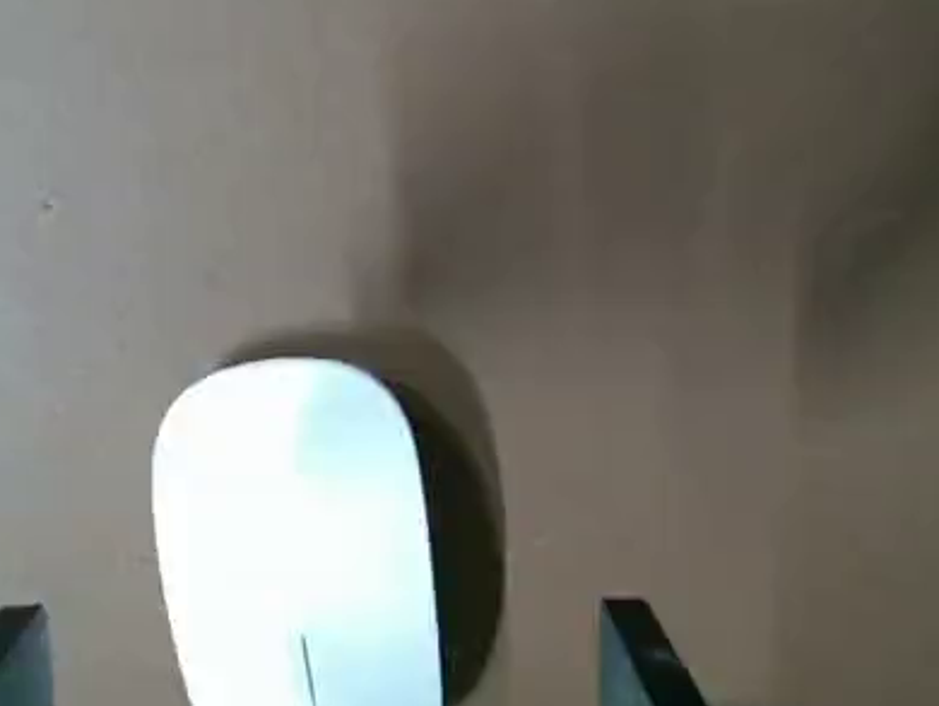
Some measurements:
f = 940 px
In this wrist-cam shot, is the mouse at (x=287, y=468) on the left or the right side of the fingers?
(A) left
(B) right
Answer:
A
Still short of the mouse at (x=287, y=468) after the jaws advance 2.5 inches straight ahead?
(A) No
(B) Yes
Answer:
A
